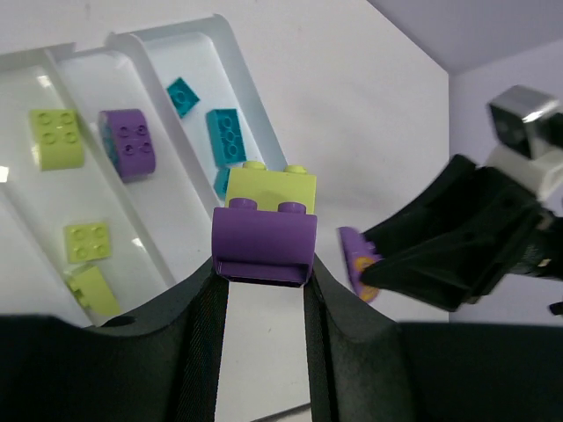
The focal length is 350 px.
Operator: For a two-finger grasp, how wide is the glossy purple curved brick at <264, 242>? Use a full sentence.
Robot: Edge to edge, the glossy purple curved brick at <264, 242> spans 3 centimeters.
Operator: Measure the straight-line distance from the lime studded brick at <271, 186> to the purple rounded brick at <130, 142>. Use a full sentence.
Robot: The real-world distance between the lime studded brick at <271, 186> and the purple rounded brick at <130, 142> is approximately 24 centimeters.
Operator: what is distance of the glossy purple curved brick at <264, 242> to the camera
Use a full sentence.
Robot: Judging by eye, the glossy purple curved brick at <264, 242> is 10 centimeters from the camera.
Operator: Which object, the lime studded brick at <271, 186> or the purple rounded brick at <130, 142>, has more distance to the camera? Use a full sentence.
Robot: When the lime studded brick at <271, 186> and the purple rounded brick at <130, 142> are compared by camera distance, the farther is the purple rounded brick.
